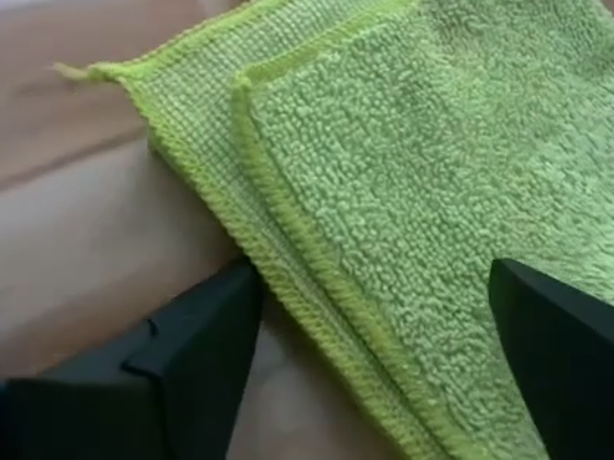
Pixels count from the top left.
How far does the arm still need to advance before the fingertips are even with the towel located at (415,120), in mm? 16 millimetres.
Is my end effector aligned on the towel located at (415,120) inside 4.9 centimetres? Yes.
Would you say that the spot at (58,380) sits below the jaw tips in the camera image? Yes.
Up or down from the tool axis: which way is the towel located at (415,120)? Up.
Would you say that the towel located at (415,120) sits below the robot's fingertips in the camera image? No.
